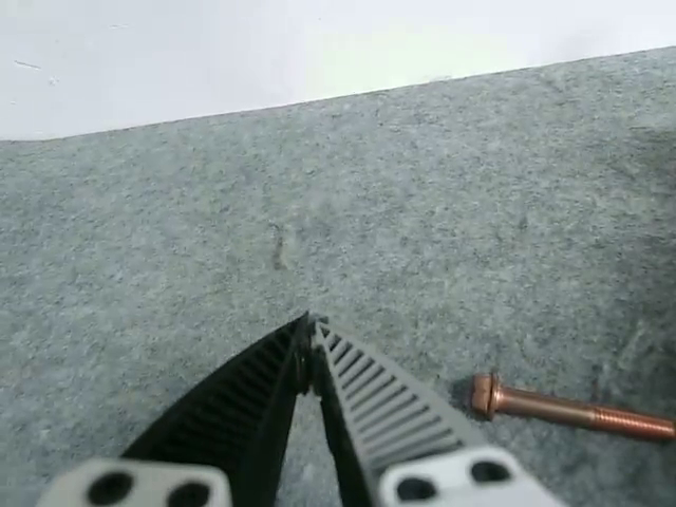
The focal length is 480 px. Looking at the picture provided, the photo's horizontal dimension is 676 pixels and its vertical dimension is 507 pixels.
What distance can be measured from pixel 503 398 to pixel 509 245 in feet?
0.311

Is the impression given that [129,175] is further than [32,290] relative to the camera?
Yes

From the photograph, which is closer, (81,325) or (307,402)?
(307,402)

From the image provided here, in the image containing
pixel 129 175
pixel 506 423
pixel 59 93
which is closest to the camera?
pixel 506 423

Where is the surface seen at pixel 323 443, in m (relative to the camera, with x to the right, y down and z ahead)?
(-0.006, 0.075, 0.189)

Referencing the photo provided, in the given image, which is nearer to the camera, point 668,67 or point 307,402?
point 307,402

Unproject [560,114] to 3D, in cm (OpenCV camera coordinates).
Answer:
(15.3, -9.6, 33.0)

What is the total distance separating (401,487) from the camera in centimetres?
7.4

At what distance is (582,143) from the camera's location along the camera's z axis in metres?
0.303

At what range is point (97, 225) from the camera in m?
0.312

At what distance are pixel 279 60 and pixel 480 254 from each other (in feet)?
0.752

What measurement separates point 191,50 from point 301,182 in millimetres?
146

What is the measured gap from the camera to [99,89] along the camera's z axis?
382 millimetres

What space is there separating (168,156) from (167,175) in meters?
0.027

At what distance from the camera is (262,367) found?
10.9 centimetres

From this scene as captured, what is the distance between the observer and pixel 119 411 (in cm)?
21.2

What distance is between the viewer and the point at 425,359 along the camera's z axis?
208mm

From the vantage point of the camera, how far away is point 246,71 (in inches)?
14.86

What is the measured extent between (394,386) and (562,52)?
1.232ft

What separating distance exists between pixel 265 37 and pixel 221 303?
219 millimetres

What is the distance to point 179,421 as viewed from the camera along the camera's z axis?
0.088 metres

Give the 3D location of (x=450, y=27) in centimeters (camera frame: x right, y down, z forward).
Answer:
(8.5, -17.2, 36.4)

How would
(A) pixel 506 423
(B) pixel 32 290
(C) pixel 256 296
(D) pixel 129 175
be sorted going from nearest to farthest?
(A) pixel 506 423 < (C) pixel 256 296 < (B) pixel 32 290 < (D) pixel 129 175
